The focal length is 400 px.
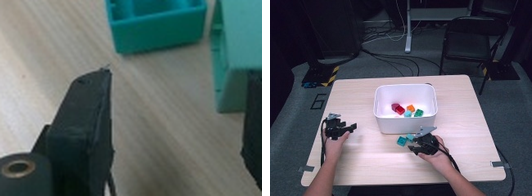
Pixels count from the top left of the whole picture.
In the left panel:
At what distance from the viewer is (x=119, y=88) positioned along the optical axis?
0.14 metres

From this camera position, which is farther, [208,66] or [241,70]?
[208,66]

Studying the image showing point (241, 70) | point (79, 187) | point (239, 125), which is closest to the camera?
point (79, 187)

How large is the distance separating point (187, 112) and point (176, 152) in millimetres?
14

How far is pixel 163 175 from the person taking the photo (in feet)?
0.41

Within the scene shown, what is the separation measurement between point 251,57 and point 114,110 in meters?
0.05

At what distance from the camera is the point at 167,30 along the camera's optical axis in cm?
13.3

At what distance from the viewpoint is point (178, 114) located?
134mm

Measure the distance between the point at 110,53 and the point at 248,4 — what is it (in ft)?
0.18

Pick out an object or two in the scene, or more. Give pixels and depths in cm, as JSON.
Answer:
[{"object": "pale block", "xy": [249, 39], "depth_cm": 10.9}]

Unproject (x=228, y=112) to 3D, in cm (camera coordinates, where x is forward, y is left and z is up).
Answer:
(13.3, -3.3, -0.5)

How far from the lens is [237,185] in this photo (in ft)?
0.40

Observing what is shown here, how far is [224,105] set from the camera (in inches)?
5.06

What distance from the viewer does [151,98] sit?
0.14 metres

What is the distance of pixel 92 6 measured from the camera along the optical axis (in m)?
0.16

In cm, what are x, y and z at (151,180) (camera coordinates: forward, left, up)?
(12.6, -0.6, -2.6)

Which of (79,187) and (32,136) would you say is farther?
(32,136)
